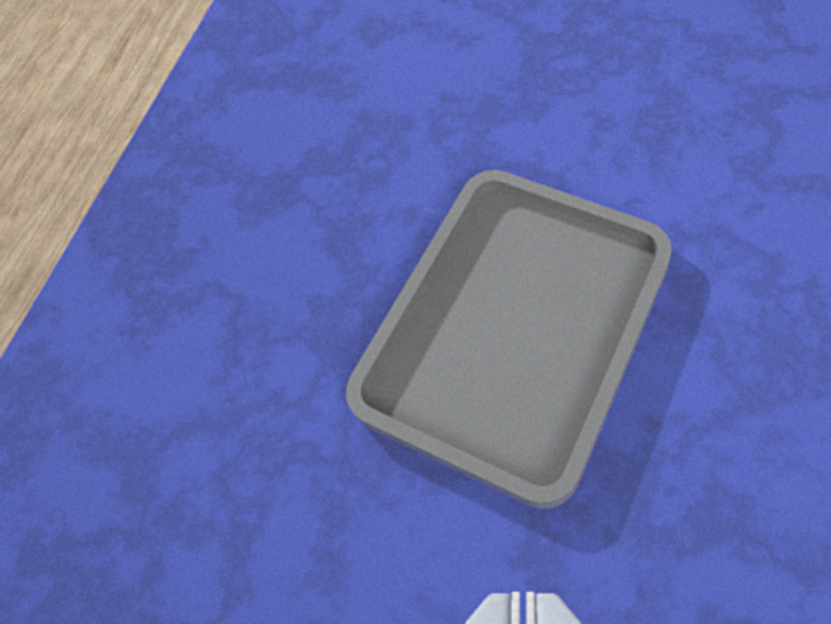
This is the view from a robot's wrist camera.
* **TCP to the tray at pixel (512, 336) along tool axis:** 0.223 m
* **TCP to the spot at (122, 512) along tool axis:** 0.191 m
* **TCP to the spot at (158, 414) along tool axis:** 0.215 m
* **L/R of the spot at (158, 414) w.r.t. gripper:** left
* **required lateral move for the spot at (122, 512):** left
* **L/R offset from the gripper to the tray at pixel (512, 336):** left 0.004 m
